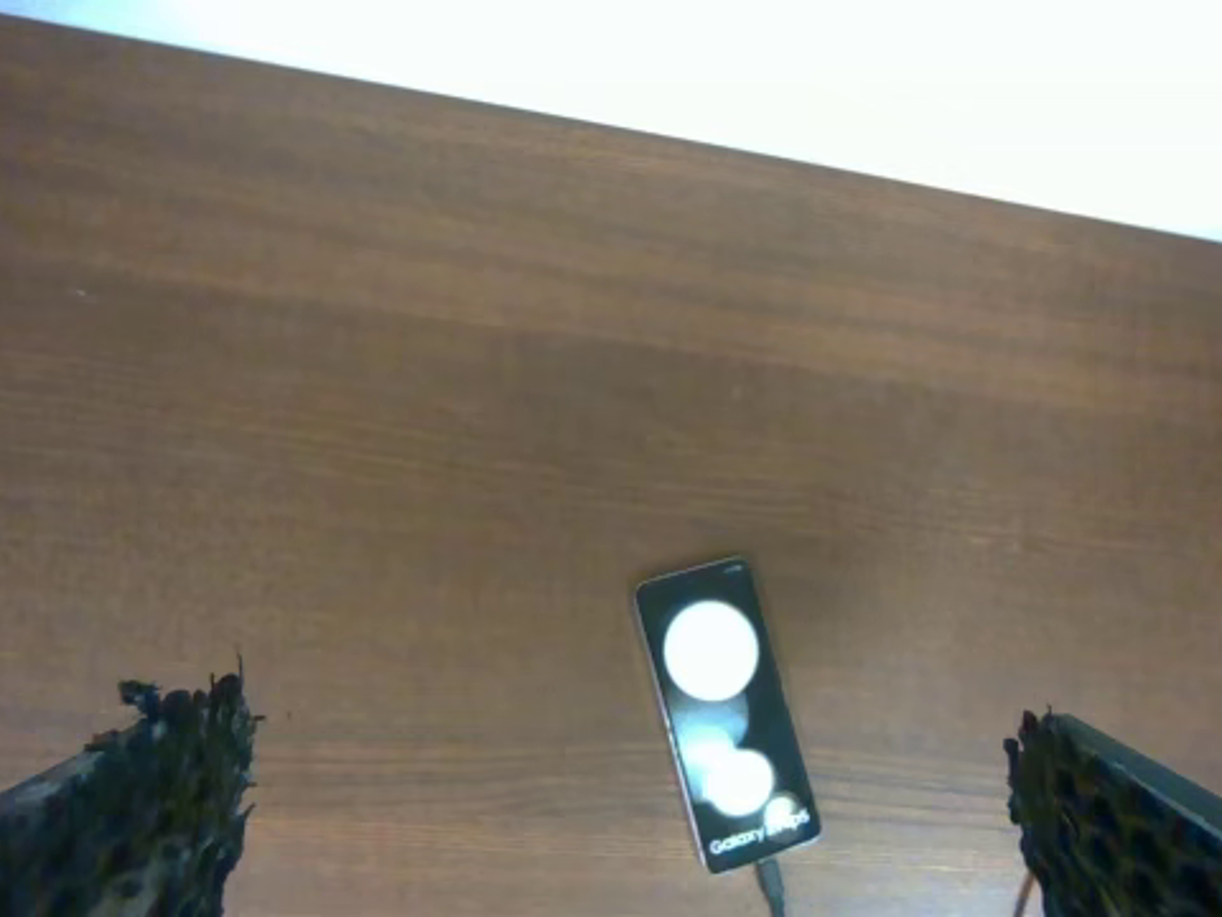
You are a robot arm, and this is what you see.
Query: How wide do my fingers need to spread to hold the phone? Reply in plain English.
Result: Probably around 2.8 in.
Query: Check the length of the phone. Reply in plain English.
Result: That's around 6.5 in.
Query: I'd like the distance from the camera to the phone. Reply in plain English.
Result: About 18.4 in from the camera.
